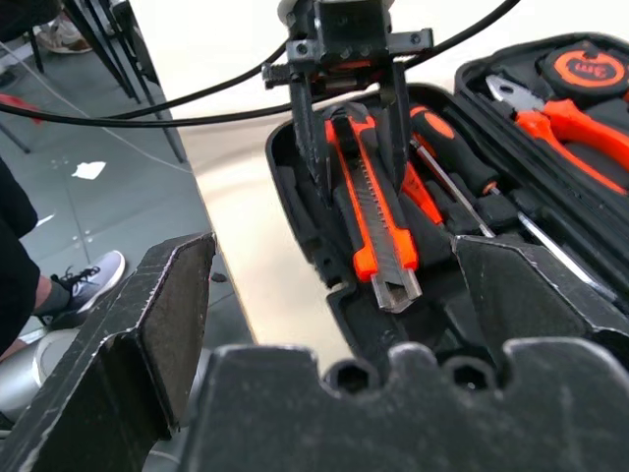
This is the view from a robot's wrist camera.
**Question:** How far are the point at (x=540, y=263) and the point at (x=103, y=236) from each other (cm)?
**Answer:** roughly 137.6 centimetres

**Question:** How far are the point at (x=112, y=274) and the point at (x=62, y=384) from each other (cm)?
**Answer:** roughly 119.4 centimetres

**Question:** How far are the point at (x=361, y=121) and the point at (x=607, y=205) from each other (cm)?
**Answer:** roughly 14.5 centimetres

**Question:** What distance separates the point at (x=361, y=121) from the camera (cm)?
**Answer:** roughly 25.3 centimetres

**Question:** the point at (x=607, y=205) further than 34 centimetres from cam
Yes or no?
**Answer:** no

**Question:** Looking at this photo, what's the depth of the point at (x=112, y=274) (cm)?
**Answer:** roughly 111.3 centimetres

